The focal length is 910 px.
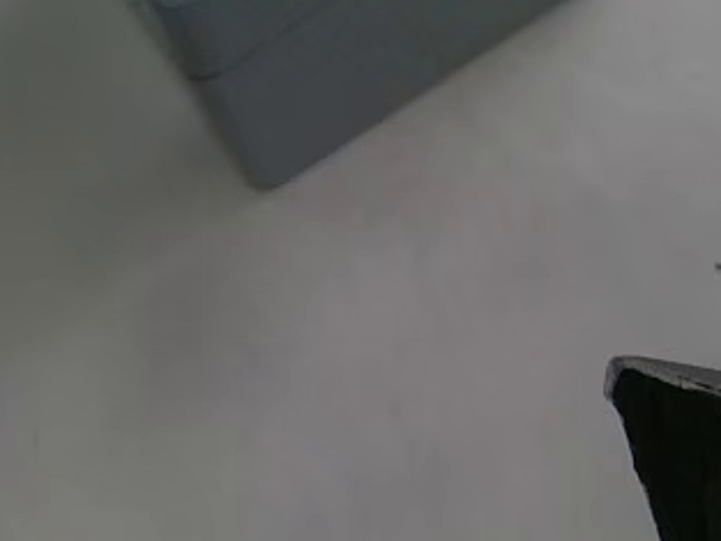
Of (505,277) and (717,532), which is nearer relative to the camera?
(717,532)

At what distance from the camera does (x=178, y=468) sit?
0.460 ft

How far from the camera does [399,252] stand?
150mm

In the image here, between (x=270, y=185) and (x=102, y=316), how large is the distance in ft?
0.119

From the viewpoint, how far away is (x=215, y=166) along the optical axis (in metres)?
0.157

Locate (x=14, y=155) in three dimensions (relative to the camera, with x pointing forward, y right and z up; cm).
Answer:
(15.9, -6.3, 2.1)

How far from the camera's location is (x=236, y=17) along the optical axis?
110 millimetres

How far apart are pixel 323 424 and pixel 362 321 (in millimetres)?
18

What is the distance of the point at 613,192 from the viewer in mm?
148

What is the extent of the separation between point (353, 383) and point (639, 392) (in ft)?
0.178

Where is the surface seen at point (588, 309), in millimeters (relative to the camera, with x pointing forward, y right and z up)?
(142, 34, -6)

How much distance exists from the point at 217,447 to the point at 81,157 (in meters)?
0.058

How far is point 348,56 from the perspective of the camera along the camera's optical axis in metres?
0.133

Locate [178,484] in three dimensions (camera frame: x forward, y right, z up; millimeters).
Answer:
(139, -29, -34)

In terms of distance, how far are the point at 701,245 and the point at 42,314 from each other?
0.347ft

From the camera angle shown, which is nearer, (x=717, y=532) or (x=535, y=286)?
(x=717, y=532)

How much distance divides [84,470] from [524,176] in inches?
3.38

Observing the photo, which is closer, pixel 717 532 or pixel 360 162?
pixel 717 532

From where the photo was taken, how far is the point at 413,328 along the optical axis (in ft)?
0.479

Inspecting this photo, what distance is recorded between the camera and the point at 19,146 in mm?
159

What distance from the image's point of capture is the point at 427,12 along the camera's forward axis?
13.6 cm
